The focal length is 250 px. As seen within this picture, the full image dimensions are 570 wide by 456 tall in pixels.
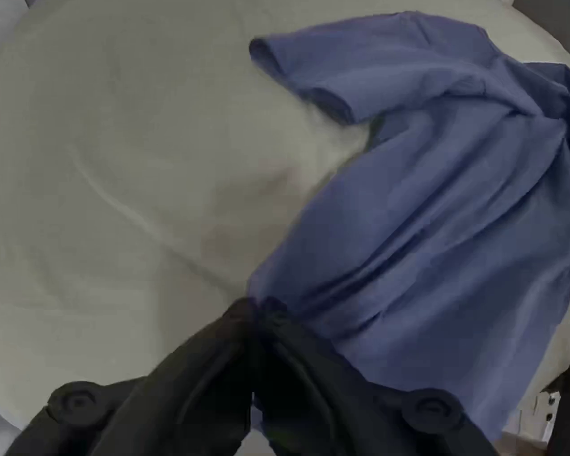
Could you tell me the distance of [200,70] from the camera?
0.582 ft

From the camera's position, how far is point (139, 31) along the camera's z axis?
0.658ft

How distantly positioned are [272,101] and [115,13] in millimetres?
334

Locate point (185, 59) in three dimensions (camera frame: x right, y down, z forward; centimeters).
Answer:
(-8.8, -15.2, 18.2)

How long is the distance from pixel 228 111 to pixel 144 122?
0.217 feet

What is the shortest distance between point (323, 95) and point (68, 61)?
0.32 meters

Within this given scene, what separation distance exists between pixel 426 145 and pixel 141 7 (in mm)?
408

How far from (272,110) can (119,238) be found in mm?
136

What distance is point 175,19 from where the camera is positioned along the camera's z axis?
0.21 meters

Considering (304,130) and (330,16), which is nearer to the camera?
(304,130)

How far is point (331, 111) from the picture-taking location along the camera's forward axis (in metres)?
0.18

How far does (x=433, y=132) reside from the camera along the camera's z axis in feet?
0.59

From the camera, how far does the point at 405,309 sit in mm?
162

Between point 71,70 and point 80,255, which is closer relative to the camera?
point 80,255

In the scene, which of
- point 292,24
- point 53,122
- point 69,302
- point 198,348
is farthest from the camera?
point 292,24

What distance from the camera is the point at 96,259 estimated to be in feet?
0.42

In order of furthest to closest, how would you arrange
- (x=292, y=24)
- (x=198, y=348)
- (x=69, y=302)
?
(x=292, y=24) > (x=69, y=302) > (x=198, y=348)

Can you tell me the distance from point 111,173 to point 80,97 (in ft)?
0.38

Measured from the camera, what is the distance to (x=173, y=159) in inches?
5.94

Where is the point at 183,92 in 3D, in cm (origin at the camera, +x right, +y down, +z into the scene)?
(-7.9, -10.6, 16.9)

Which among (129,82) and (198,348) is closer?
(198,348)

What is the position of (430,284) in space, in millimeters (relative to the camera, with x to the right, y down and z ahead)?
(108, 44, 168)

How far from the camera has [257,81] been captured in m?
0.18
